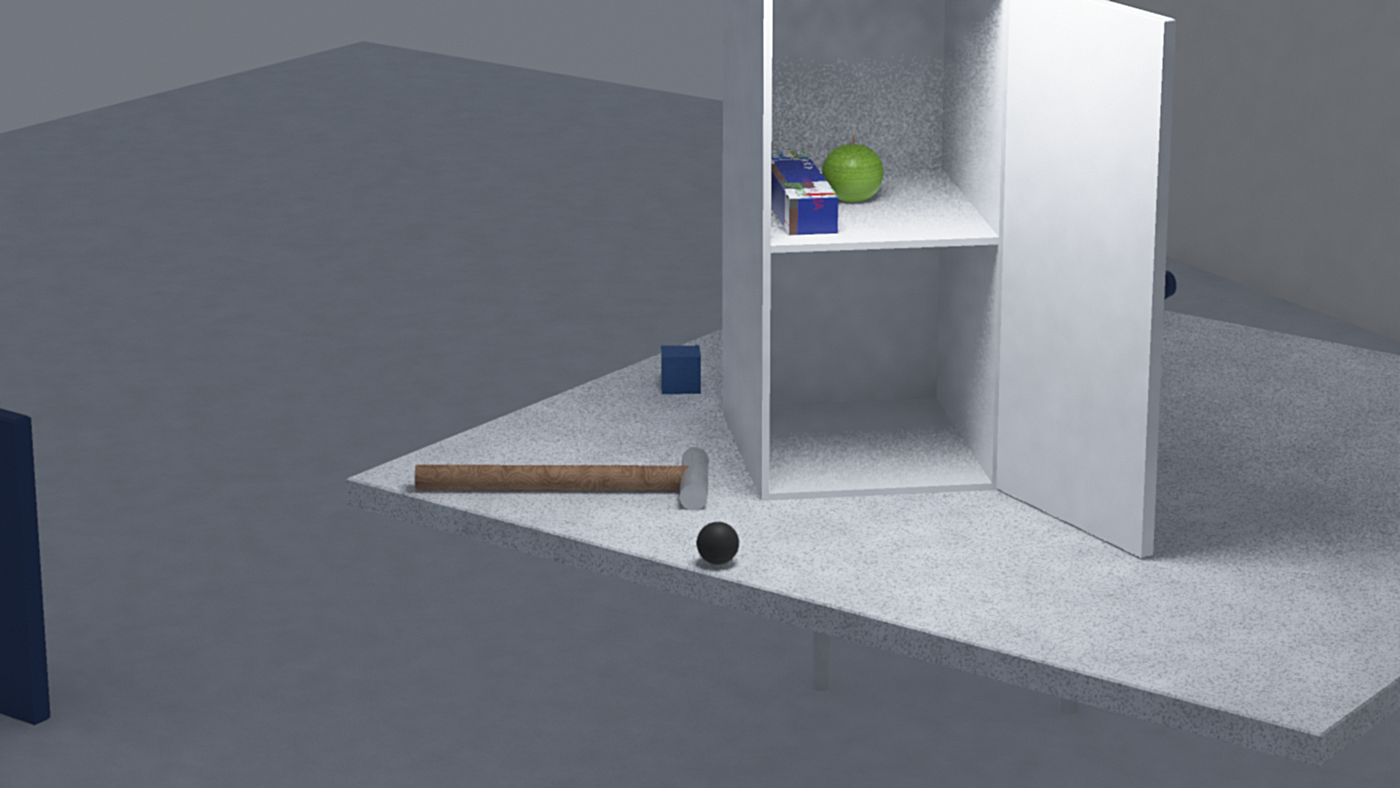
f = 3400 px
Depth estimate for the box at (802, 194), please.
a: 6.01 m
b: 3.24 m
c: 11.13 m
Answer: b
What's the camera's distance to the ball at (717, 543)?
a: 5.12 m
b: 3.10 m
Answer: b
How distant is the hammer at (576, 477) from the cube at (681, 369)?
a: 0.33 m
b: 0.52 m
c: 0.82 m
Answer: a
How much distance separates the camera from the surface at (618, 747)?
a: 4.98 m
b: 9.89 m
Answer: a
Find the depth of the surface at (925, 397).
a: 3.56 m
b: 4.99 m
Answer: a
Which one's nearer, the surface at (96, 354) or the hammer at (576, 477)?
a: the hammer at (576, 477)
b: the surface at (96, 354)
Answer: a
